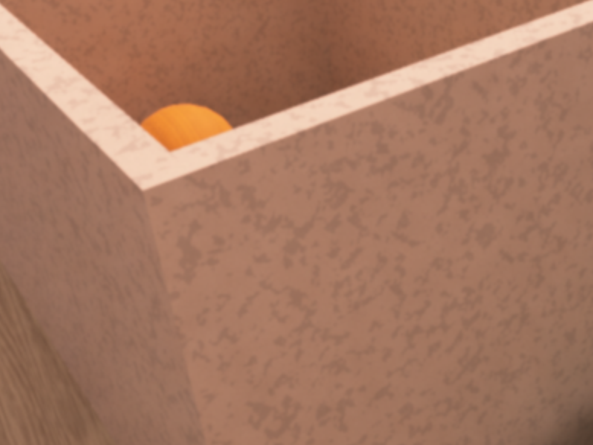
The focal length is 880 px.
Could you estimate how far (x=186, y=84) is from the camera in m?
0.651

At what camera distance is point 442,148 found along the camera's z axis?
0.261 metres

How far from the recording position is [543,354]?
33.9cm

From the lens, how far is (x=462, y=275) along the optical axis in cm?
29.2

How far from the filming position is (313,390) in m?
0.277

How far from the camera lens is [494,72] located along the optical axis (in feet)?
0.851

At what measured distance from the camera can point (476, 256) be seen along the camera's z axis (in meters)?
0.291

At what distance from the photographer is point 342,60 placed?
2.269 ft
